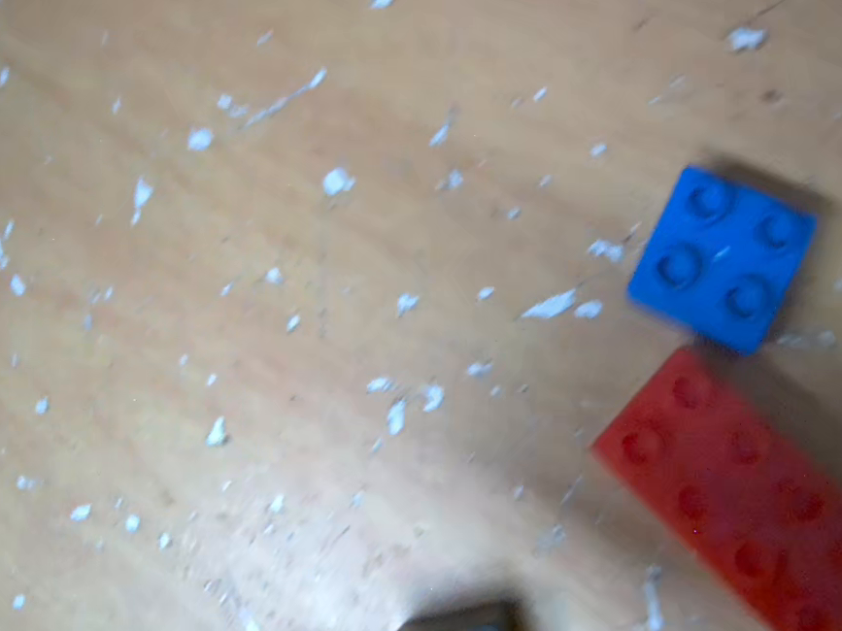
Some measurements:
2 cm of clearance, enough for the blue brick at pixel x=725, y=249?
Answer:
no
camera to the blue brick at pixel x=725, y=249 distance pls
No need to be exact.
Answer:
The depth is 0.15 m.
